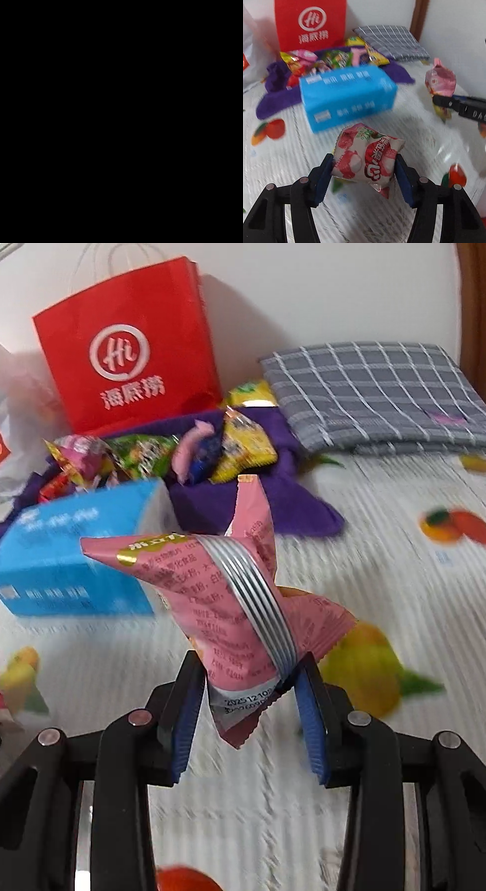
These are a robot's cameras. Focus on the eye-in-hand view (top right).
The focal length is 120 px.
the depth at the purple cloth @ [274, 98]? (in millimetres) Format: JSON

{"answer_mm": 184}

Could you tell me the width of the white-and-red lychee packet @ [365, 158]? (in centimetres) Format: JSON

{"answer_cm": 5.5}

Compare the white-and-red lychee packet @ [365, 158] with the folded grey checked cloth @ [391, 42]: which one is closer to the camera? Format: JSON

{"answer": "white-and-red lychee packet"}

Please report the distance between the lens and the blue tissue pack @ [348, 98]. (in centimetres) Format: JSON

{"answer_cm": 16.7}

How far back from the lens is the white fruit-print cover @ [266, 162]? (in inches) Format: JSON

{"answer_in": 5.6}

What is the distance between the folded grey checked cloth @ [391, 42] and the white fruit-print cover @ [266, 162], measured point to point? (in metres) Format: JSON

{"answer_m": 0.570}

